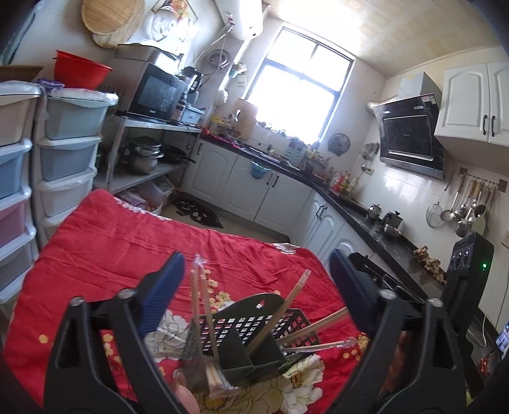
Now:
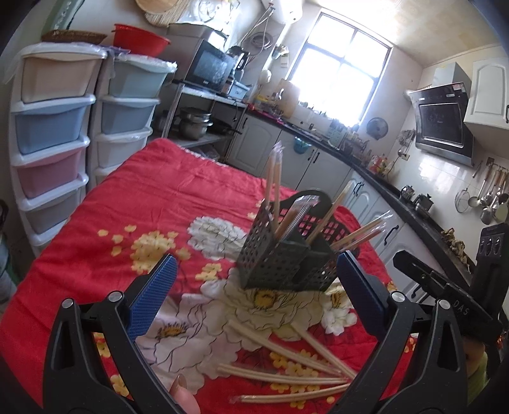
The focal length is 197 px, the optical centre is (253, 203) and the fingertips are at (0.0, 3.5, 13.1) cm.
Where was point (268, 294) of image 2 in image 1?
[218, 397]
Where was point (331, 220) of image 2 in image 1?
[284, 312]
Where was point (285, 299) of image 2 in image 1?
[237, 397]
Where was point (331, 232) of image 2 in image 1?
[286, 320]
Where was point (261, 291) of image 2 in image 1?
[209, 394]
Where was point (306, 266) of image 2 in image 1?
[255, 370]
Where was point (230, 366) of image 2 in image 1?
out of view
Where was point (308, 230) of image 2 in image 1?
[254, 329]
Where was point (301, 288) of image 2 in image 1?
[255, 379]
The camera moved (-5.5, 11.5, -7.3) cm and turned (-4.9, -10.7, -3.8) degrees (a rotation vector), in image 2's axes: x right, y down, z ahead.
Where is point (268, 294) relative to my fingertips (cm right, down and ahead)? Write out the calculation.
Match in image 1: (218, 397)
Lens distortion: too large to triangulate
Depth ≈ 27.6 cm
Right of the camera ≈ 2.3 cm
Down from the camera ≈ 13.9 cm
From the fingertips = (right, down, depth) - fingertips = (2.3, 13.9, 27.6) - (0.0, 3.5, 13.1) = (2.3, 10.4, 14.5) cm
Is that point where the fingertips would close? no
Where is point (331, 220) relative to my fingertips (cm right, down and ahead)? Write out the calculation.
Match in image 1: (284, 312)
Lens distortion: too large to triangulate
Depth ≈ 33.7 cm
Right of the camera ≈ 14.1 cm
Down from the camera ≈ 3.1 cm
From the fingertips = (right, down, depth) - fingertips = (14.1, 3.1, 33.7) - (0.0, 3.5, 13.1) = (14.1, -0.4, 20.6) cm
Is that point where the fingertips would close? no
